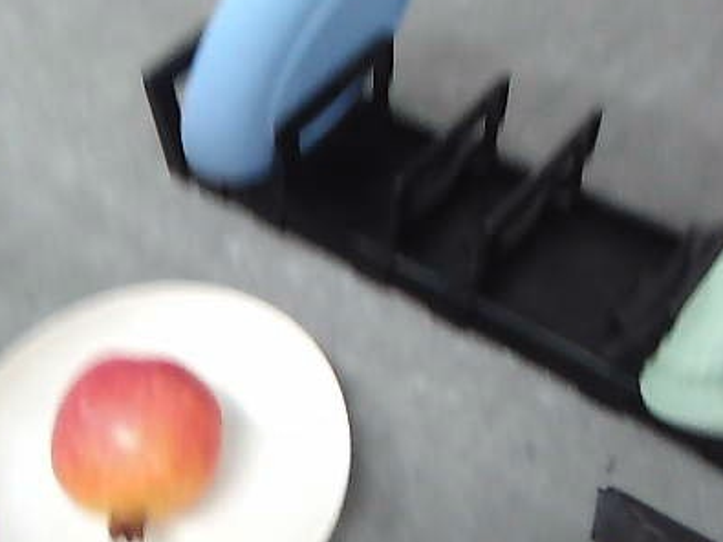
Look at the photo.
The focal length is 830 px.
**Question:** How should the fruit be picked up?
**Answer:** Grip it gently around its sides so it isn't bruised and doesn't roll away.

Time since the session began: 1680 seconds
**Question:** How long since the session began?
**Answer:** It has been 1680 seconds since the session began.

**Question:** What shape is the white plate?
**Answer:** The white plate is round.

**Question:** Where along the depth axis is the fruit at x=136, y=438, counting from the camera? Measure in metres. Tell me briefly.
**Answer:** Looking through the camera, the fruit at x=136, y=438 is about 0.348m away.

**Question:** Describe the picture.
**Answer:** A red and yellow fruit sits on a white plate beside a black rack holding a blue item and a pale green item, all on a grey surface.

